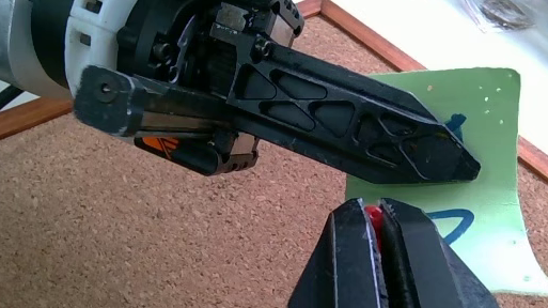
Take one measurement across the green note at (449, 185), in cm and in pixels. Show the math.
True span: about 5.1 cm
Endpoints: (345, 193), (518, 181)
Apparent span = sqrt((518 - 345)^2 + (193 - 181)^2) = 173 px
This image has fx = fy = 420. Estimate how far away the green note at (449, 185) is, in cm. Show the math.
Depth = focal length * true span / apparent span = 420 * 5.1 / 173 = 12.4 cm
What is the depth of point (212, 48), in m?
0.117
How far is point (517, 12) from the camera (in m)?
0.353
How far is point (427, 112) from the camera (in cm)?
11.6
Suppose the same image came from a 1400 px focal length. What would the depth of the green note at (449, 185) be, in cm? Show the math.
Depth = focal length * true span / apparent span = 1400 * 5.1 / 173 = 41.3 cm
